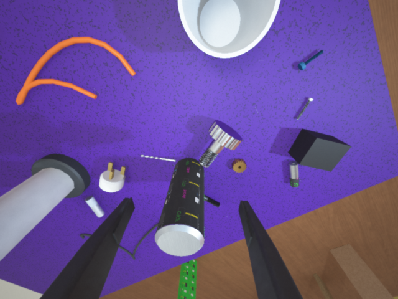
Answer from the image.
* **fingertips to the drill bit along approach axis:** 5.3 inches.
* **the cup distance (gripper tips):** 7.8 inches.
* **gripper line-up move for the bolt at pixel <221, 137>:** Right by 1.5 inches, up by 0.6 inches.
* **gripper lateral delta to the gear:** Right by 3.0 inches.
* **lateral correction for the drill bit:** Left.
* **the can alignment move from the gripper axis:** Left by 0.3 inches, down by 1.5 inches.
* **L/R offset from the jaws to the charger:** Left by 5.4 inches.
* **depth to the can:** 6.6 inches.
